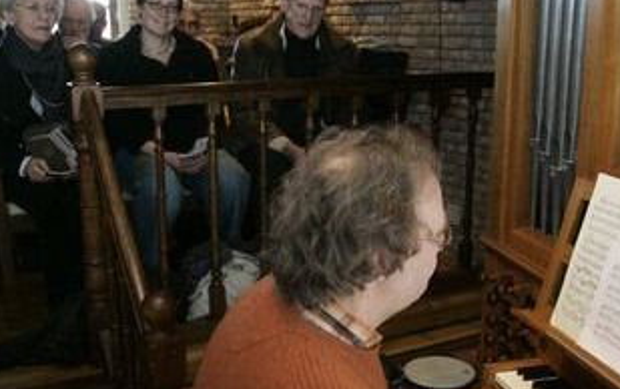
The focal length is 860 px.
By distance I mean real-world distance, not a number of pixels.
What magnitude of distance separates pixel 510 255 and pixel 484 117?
3.63 m

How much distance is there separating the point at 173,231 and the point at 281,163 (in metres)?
0.62

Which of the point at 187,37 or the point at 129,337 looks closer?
the point at 129,337

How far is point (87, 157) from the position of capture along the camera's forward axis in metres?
2.82

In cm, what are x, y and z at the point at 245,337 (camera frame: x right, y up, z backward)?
(-10, -22, -132)

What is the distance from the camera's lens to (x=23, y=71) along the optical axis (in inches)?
134

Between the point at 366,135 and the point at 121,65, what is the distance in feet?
7.15

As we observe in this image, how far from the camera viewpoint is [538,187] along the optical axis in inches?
82.1

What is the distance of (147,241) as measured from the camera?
133 inches

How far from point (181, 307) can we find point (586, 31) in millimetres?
1852

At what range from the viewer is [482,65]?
18.0 feet

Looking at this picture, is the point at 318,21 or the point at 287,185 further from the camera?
the point at 318,21

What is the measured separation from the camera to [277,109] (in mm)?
3917

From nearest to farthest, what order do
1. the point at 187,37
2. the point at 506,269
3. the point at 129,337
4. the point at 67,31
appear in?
the point at 506,269 < the point at 129,337 < the point at 187,37 < the point at 67,31

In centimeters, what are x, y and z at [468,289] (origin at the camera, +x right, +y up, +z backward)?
(64, -39, -343)

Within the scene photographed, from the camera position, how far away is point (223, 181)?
3473mm

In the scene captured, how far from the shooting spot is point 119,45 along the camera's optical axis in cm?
344

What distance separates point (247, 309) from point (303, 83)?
174 centimetres

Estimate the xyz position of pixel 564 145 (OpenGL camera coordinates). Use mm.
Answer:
(580, 110, -1964)

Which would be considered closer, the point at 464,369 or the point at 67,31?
the point at 464,369

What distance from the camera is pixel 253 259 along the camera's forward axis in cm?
325

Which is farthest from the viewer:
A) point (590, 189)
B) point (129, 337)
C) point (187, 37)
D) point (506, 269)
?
point (187, 37)

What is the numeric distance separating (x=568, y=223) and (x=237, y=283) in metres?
1.60
